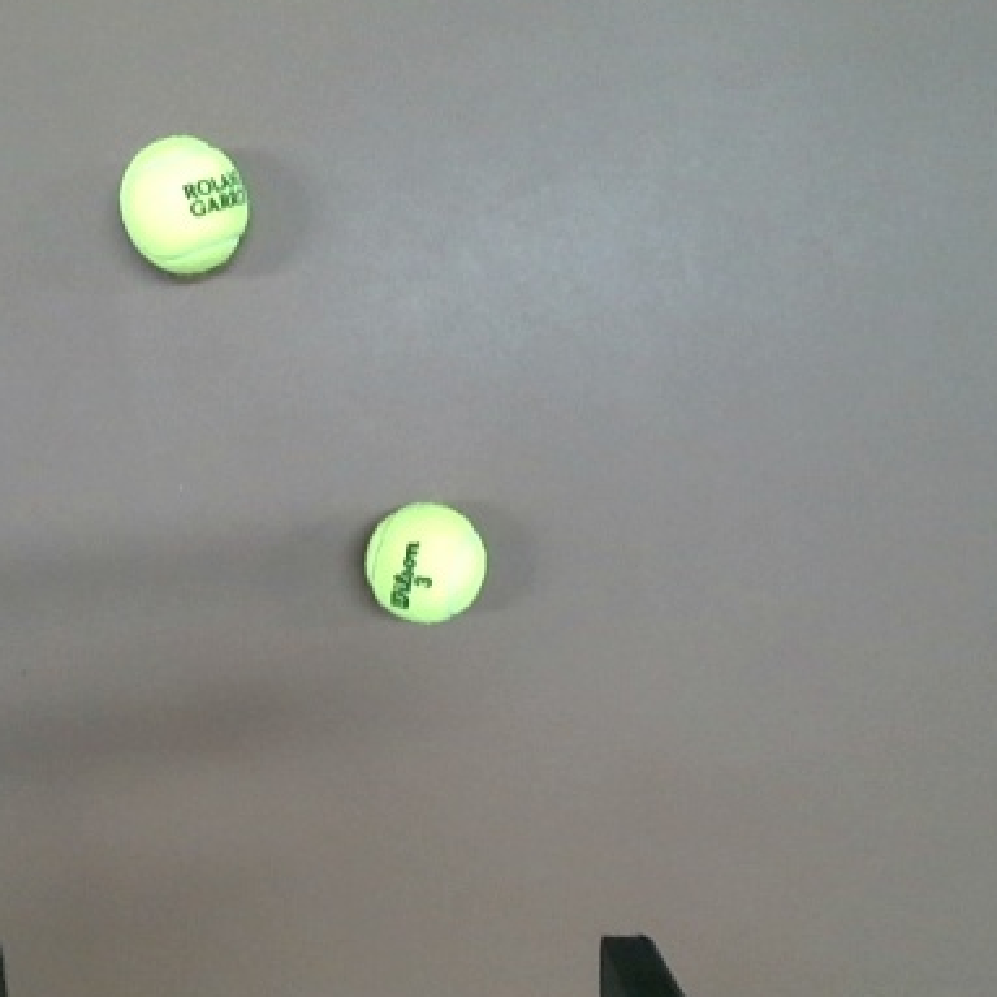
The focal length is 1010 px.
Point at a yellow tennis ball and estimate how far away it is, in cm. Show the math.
Position in the image: (183, 183)
Endpoints: (125, 227), (240, 184)
Apparent span = √((240 − 125)² + (227 − 184)²) = 123 px
Actual span ≈ 6.5 cm
Distance = focal length × actual span ÷ apparent span = 1010 × 6.5 ÷ 123 = 53.4 cm
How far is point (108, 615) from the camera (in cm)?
62.3
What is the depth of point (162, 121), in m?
0.566
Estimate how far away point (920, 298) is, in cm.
58.1
